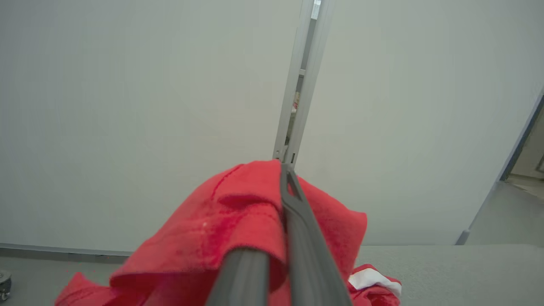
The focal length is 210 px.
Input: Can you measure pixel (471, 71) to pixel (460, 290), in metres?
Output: approx 0.65 m
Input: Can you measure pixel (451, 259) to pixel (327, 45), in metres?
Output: approx 0.64 m
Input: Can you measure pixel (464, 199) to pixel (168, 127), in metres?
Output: approx 1.14 m
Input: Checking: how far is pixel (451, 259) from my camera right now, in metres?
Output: 0.50 m.
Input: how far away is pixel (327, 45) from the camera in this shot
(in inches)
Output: 22 in or so.
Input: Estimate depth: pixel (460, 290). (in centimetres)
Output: 41 cm.
